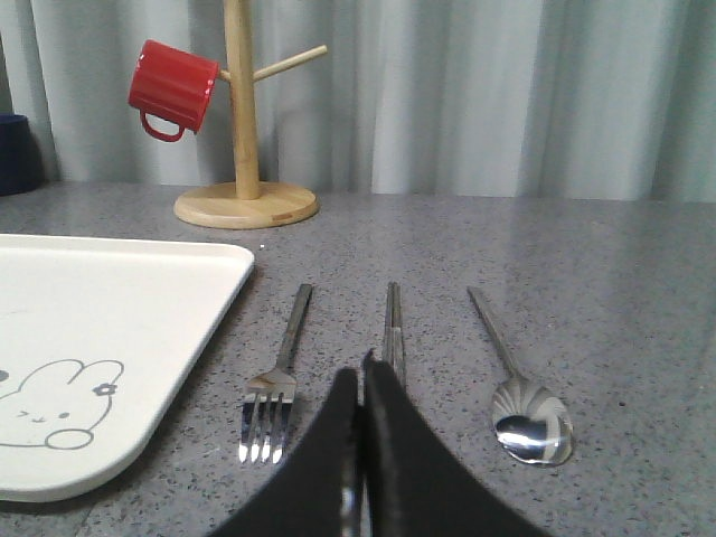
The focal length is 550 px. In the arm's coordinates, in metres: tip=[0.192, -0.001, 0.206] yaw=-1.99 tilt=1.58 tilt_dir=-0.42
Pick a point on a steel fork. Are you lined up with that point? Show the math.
Steel fork: pixel (279, 375)
Where the gripper would land if lowered vertically: below the image
Offset right in the image ≈ -0.042 m
Offset up in the image ≈ 0.140 m
Image right, in the arm's axes = (cos(yaw), sin(yaw)) = (cos(-1.99), sin(-1.99)) = (-0.407, -0.913)
Image up, in the arm's axes = (-sin(yaw), cos(yaw)) = (0.913, -0.407)
Move = offset right × image right + offset up × image up = -0.042 × (-0.407, -0.913) + 0.140 × (0.913, -0.407) = (0.145, -0.019) m
Goal = tip + move = (0.192, -0.001) + (0.145, -0.019) = (0.337, -0.020) m
Distance to move = √(0.145² + (-0.019)²) = 0.146 m
Lined up (within 0.02 m)? 0.146 ≥ 0.02, so no
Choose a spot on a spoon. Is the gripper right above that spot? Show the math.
Spoon: pixel (524, 392)
Where the gripper would land if lowered vertically: below the image
Offset right in the image ≈ 0.086 m
Offset up in the image ≈ 0.152 m
Image right, in the arm's axes = (cos(yaw), sin(yaw)) = (cos(-1.99), sin(-1.99)) = (-0.407, -0.913)
Image up, in the arm's axes = (-sin(yaw), cos(yaw)) = (0.913, -0.407)
Move = offset right × image right + offset up × image up = 0.086 × (-0.407, -0.913) + 0.152 × (0.913, -0.407) = (0.104, -0.140) m
Goal = tip + move = (0.192, -0.001) + (0.104, -0.140) = (0.296, -0.141) m
Distance to move = √(0.104² + (-0.140)²) = 0.174 m
Lined up (within 0.02 m)? 0.174 ≥ 0.02, so no
